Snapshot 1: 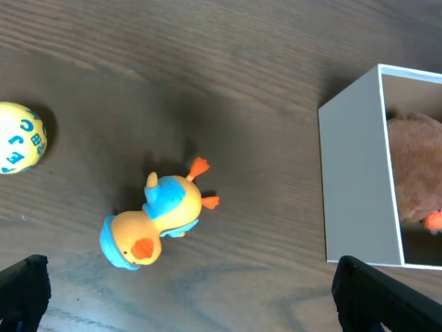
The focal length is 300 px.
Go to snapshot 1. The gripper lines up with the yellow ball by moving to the left.
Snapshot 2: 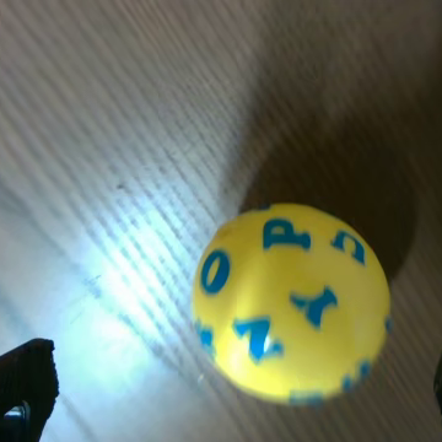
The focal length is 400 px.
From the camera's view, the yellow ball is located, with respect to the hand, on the right.
